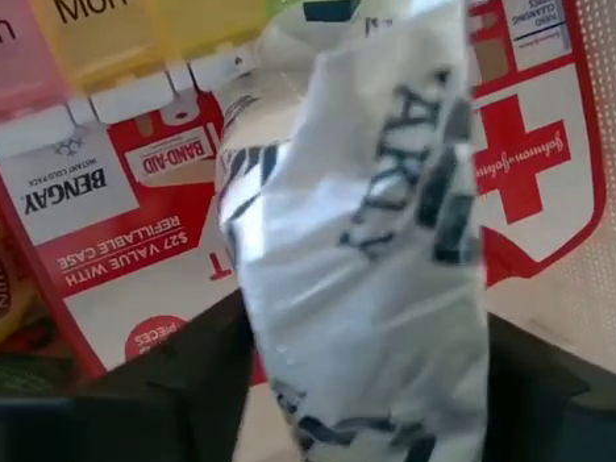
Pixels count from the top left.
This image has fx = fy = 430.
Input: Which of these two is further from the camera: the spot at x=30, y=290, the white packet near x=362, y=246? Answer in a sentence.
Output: Given the spot at x=30, y=290 and the white packet near x=362, y=246, the farther one from the lens is the spot at x=30, y=290.
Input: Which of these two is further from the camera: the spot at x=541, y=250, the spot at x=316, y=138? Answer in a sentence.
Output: Given the spot at x=541, y=250 and the spot at x=316, y=138, the farther one from the lens is the spot at x=541, y=250.
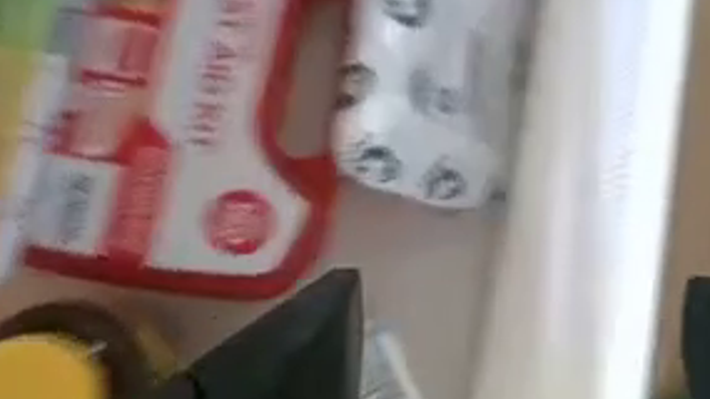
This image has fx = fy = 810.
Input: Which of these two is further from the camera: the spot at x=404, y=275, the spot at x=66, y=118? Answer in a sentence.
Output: Given the spot at x=404, y=275 and the spot at x=66, y=118, the farther one from the lens is the spot at x=404, y=275.
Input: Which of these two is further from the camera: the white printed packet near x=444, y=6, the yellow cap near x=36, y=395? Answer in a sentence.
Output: Given the white printed packet near x=444, y=6 and the yellow cap near x=36, y=395, the farther one from the lens is the white printed packet.
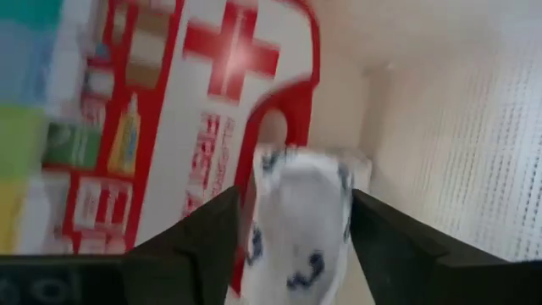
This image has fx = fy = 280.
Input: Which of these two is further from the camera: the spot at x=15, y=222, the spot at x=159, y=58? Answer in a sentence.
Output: Given the spot at x=15, y=222 and the spot at x=159, y=58, the farther one from the lens is the spot at x=159, y=58.
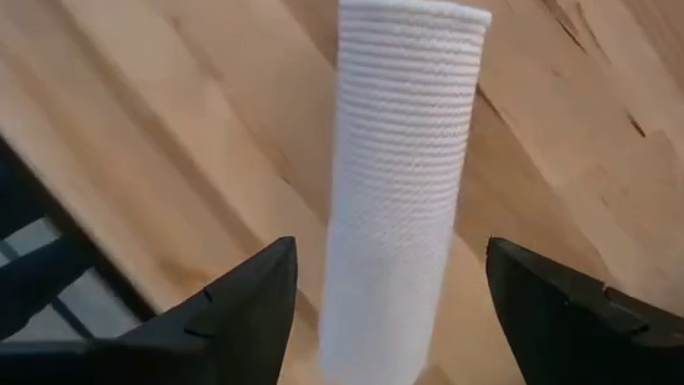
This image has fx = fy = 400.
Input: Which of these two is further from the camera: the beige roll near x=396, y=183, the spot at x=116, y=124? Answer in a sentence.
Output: Given the beige roll near x=396, y=183 and the spot at x=116, y=124, the farther one from the lens is the spot at x=116, y=124.
